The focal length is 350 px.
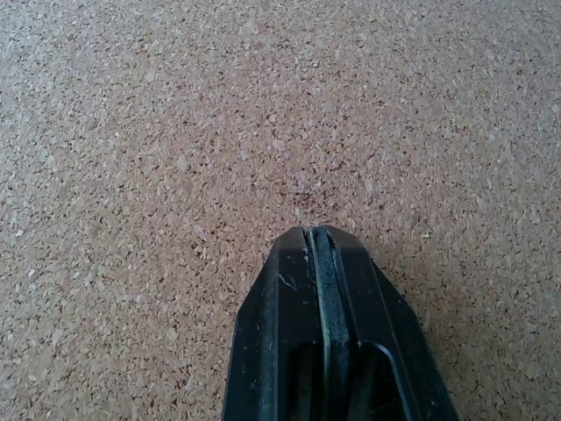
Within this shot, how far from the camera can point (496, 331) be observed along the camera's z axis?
9.7 cm

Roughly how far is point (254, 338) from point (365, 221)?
0.191 feet

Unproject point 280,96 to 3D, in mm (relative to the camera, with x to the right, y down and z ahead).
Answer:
(0, -41, 123)

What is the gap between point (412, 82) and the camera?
0.409 feet

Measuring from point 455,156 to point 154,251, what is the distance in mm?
102

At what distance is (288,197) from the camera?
4.36 inches

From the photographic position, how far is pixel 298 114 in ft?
0.397

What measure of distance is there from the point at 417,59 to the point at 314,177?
0.063 m

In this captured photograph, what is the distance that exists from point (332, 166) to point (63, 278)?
9.0 cm

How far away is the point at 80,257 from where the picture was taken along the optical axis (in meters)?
0.105

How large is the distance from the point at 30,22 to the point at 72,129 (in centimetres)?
5.8

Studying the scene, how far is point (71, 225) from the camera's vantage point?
0.109 m

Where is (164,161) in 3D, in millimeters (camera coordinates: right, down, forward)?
(-39, -17, 116)

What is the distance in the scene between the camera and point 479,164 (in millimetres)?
114

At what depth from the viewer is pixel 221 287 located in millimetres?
102

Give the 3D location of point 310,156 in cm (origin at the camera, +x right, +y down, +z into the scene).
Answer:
(1.0, -1.8, 11.5)

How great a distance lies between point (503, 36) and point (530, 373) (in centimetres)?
11.9

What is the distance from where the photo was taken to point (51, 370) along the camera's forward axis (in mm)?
95

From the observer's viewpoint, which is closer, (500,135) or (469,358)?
(469,358)

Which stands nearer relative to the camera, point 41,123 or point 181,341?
point 181,341

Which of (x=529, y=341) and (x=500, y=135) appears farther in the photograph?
(x=500, y=135)
